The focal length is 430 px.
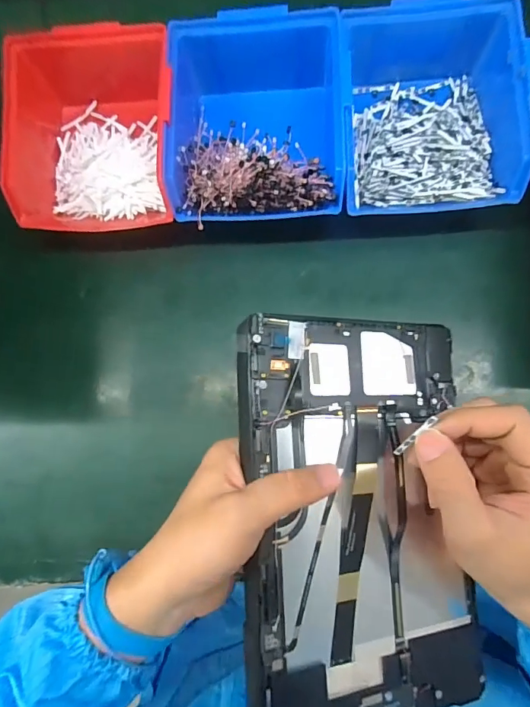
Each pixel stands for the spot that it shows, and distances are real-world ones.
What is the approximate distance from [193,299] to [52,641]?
243 mm

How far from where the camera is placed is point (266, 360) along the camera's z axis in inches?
9.94

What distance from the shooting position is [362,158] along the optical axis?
346mm

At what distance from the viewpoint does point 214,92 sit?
1.212ft

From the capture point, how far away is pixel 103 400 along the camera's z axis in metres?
0.349

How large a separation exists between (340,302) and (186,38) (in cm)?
21.7

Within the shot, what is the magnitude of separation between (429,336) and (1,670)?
337 mm

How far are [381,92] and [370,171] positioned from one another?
2.98 inches

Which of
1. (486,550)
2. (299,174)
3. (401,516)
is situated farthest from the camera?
(299,174)

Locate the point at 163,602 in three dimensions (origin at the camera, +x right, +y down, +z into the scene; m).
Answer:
(-0.054, 0.132, 0.222)

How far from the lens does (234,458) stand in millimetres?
255

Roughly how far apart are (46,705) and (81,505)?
13.0 cm

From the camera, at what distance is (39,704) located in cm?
22.4

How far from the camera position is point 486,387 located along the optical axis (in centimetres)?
32.1

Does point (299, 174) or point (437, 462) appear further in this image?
point (299, 174)

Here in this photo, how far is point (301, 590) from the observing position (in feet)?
0.774

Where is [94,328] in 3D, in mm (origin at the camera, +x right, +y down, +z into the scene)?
(-137, -19, 354)

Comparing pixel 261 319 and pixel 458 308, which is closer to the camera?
pixel 261 319

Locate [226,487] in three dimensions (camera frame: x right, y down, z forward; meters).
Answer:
(-0.022, 0.077, 0.243)

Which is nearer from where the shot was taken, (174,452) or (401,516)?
(401,516)

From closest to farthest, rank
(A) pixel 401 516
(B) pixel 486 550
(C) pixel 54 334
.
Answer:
(B) pixel 486 550 < (A) pixel 401 516 < (C) pixel 54 334

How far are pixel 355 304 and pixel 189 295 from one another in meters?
0.132

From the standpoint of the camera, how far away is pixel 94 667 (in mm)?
238
